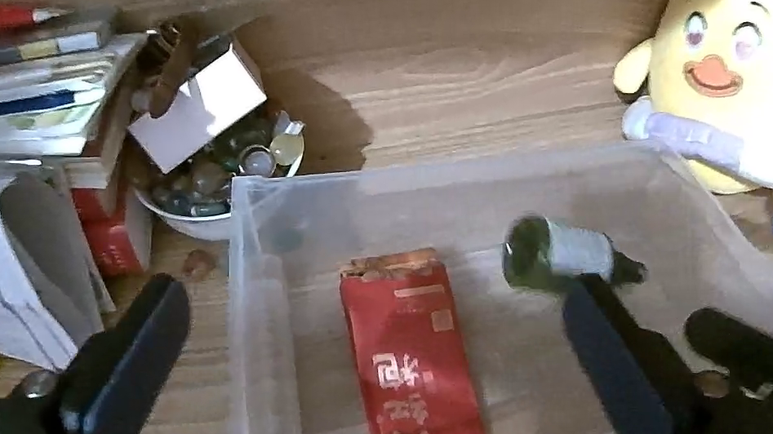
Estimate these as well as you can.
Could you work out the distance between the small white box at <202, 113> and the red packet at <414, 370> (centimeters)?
about 16.9 centimeters
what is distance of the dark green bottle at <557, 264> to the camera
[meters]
about 0.238 meters
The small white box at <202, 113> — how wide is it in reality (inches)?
about 1.3 inches
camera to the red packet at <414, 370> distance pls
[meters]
about 0.226 meters
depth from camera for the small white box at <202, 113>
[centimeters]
about 25.2 centimeters
